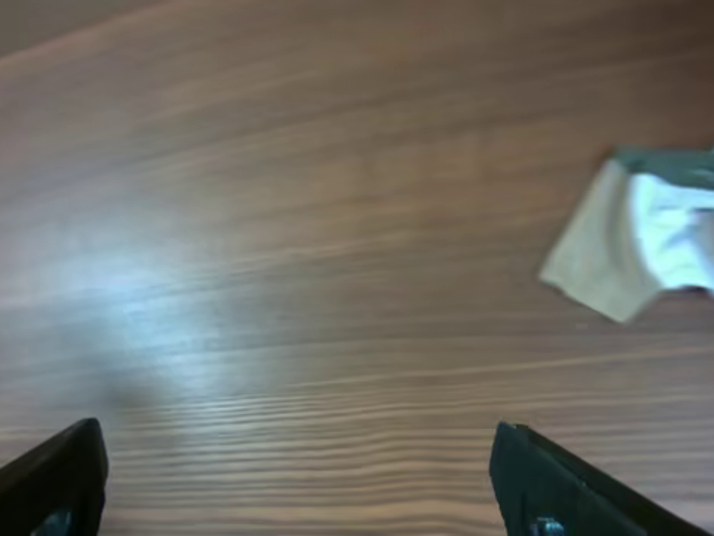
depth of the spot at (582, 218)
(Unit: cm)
About 43.1 cm.
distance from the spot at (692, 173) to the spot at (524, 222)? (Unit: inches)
About 5.2 in.
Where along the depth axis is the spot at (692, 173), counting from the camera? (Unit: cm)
About 41.5 cm.
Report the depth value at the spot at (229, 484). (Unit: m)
About 0.433 m.
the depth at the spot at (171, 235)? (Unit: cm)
About 51.0 cm.
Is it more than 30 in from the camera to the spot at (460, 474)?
No.
